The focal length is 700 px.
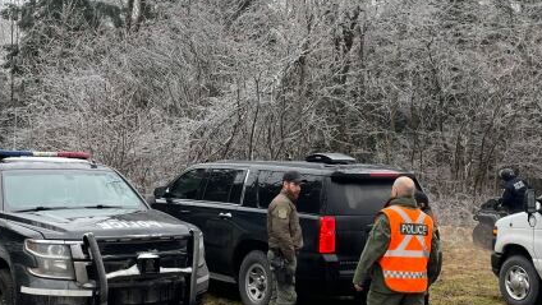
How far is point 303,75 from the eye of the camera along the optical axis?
1826cm

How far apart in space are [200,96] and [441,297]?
425 inches

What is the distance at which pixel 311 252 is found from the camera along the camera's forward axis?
7427 millimetres

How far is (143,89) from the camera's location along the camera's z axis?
63.6 ft

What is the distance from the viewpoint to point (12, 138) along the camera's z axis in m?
22.9

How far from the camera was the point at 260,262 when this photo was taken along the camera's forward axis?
822 cm

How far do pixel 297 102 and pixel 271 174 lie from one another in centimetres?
982

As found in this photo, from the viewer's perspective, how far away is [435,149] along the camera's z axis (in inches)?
810

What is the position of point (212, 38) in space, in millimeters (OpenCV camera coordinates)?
(-1605, -3148, 19327)

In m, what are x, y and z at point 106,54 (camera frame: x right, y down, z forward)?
(-5.13, -3.08, 21.90)

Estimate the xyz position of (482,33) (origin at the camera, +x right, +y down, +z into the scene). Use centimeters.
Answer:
(604, -340, 1991)

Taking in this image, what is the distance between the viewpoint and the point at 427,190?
1963 centimetres

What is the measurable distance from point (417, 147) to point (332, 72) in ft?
12.7

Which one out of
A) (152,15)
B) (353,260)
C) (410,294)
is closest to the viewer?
(410,294)

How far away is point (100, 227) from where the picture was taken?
6484 mm

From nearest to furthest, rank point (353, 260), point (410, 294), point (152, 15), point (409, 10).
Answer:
point (410, 294) < point (353, 260) < point (409, 10) < point (152, 15)

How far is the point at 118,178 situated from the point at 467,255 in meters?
7.71

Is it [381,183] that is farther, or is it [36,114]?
[36,114]

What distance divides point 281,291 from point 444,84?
14.4 meters

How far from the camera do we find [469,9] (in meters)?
20.8

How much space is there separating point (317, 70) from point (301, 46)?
53.2 inches

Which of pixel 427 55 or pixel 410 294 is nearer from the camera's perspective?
pixel 410 294

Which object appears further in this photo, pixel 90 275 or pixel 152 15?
pixel 152 15
